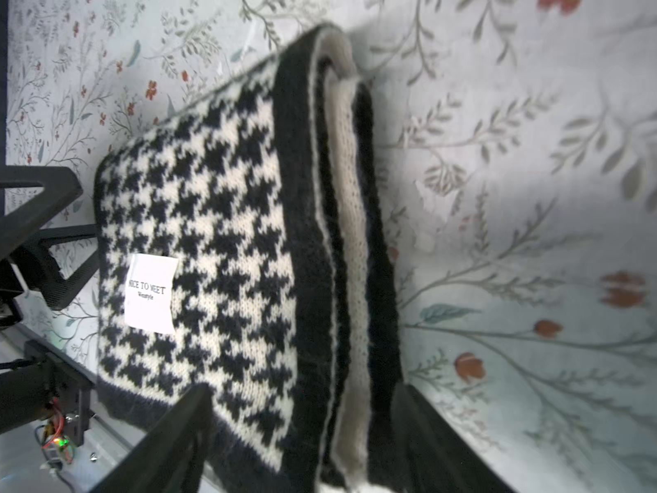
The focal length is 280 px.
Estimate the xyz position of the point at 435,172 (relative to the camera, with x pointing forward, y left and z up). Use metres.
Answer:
(0.133, -0.049, 0.032)

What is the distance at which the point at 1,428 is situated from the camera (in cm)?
28.0

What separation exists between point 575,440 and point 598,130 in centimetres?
10.6

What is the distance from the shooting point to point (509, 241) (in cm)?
12.0

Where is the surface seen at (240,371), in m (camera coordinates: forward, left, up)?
(0.134, 0.044, -0.057)

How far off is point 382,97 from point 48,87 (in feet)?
1.67

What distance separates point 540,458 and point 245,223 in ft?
0.49

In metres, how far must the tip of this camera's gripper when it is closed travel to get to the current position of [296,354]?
0.02

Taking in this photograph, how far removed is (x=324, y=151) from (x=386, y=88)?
6.0cm

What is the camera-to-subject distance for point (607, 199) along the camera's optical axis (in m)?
0.11

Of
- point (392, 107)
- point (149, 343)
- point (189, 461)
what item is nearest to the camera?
point (189, 461)

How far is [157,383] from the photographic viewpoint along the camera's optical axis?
0.16 m

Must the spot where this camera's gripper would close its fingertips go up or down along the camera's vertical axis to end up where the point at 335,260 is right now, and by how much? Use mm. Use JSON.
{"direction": "up", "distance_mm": 44}

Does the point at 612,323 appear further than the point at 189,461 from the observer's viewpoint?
Yes

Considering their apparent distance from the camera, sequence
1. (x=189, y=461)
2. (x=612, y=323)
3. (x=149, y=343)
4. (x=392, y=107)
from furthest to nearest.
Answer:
(x=149, y=343) > (x=392, y=107) > (x=612, y=323) > (x=189, y=461)

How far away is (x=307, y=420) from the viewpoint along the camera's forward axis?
4.45 inches

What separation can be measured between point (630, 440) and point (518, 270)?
6.1cm

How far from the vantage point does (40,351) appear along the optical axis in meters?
0.36

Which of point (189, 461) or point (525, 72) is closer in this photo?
point (189, 461)

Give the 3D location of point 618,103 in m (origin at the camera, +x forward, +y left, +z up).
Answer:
(0.106, -0.102, 0.047)

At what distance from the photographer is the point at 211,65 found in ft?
0.67

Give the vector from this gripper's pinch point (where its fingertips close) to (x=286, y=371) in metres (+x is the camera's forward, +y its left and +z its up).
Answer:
(0.024, 0.012, -0.001)

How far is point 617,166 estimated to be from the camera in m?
0.11

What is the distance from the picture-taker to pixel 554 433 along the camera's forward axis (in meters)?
0.11

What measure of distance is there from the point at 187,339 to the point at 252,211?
83mm

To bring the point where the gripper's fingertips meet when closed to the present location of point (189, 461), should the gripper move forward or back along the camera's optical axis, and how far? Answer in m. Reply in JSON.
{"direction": "back", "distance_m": 0.018}

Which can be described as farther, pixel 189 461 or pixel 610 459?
pixel 610 459
